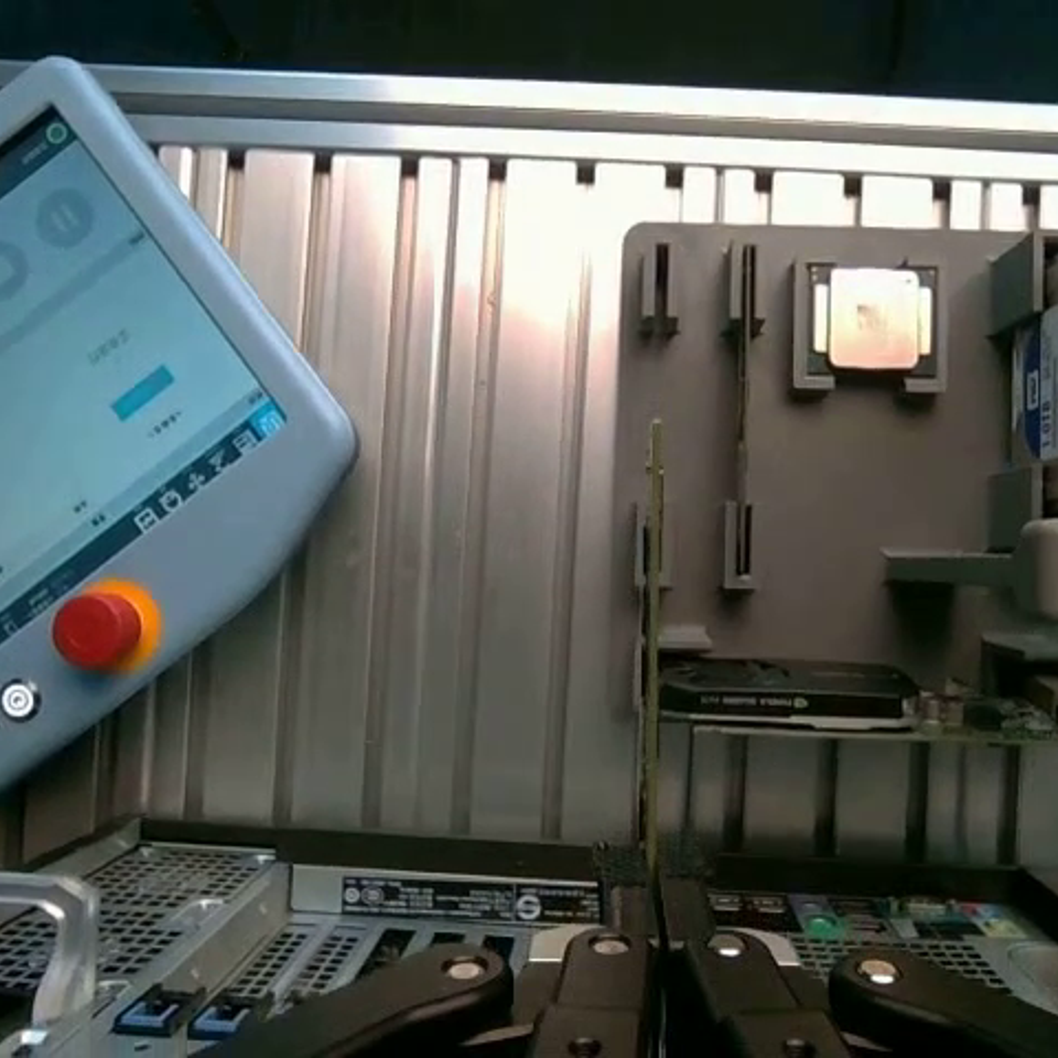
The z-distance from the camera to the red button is 32.6 centimeters.
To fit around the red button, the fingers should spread 3.0 centimeters.
